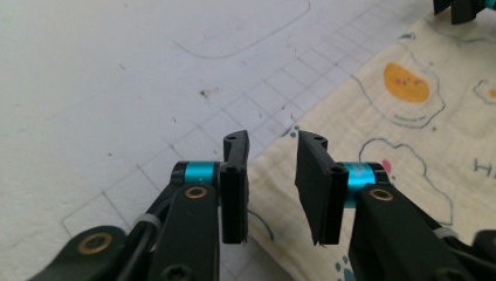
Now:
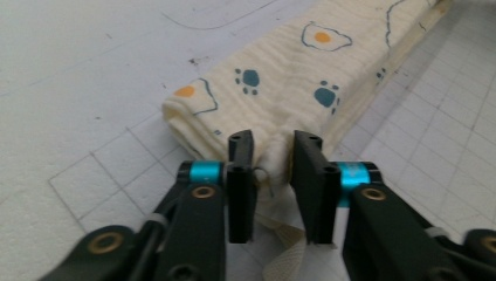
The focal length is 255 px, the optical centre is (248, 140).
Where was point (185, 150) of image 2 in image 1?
hidden
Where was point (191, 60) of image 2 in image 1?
[201, 91]
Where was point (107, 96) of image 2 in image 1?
[119, 131]
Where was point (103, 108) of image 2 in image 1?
[115, 144]
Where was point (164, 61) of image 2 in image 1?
[175, 93]
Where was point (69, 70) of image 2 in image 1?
[83, 104]
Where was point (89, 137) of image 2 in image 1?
[101, 175]
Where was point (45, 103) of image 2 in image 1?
[59, 139]
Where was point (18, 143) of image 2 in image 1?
[34, 181]
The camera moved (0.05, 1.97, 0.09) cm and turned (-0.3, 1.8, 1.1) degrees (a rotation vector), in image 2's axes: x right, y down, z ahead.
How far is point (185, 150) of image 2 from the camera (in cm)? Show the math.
Match in image 1: hidden, so can't triangulate
Depth ≈ 11.7 cm
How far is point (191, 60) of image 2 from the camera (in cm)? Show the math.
Match in image 1: (201, 91)
Lens distortion: small
Corrected for the turn = (201, 91) rotated by (0.3, -1.8, -1.1) degrees = (192, 90)
Disparity in y = 90 - 60 = 30 px
Pixels from centre = 90 - 140 = -50 px
Depth = (focal length * move down - pixels from centre * move ahead) / disparity = (255 * 1.97 - (-50) * 0.09) / 30 = (502.35 - (-4.5)) / 30 = 506.85 / 30 = 16.9 cm
